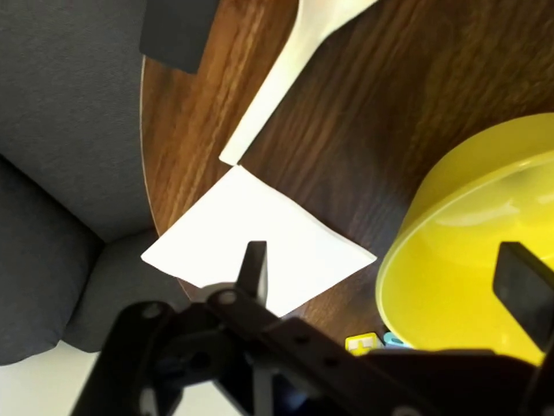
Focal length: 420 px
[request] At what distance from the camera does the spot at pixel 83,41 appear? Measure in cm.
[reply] Around 93.1 centimeters.
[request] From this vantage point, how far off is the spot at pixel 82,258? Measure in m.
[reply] Its depth is about 1.336 meters.
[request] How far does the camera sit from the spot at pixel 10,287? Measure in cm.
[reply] Depth: 115.2 centimeters.
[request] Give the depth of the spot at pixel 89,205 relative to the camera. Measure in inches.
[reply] 50.5 inches or so.
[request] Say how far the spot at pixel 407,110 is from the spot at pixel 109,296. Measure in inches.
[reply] Around 50.9 inches, point to point.
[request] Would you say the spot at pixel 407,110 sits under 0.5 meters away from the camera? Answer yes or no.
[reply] Yes
